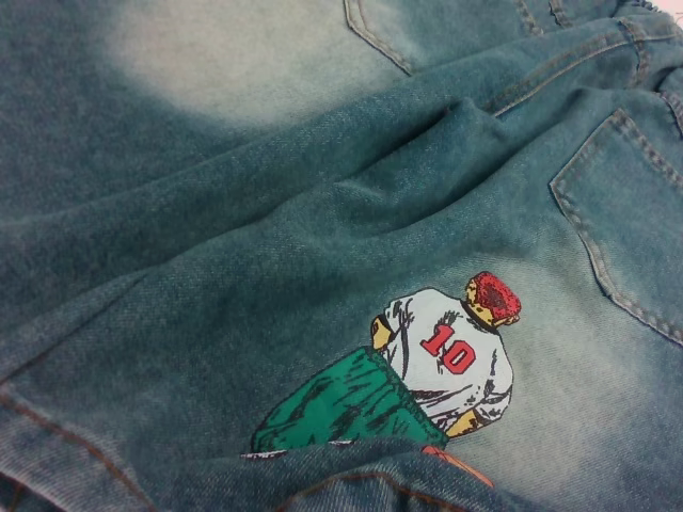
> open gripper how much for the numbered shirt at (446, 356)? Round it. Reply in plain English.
To grasp the numbered shirt at (446, 356), the gripper must open about 6 centimetres.
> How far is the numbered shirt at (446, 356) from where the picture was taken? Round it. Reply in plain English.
The numbered shirt at (446, 356) sits 25 centimetres from the camera.
